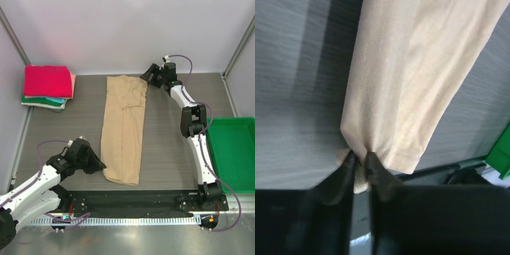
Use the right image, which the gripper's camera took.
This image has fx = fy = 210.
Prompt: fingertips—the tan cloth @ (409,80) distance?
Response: 4.1 in

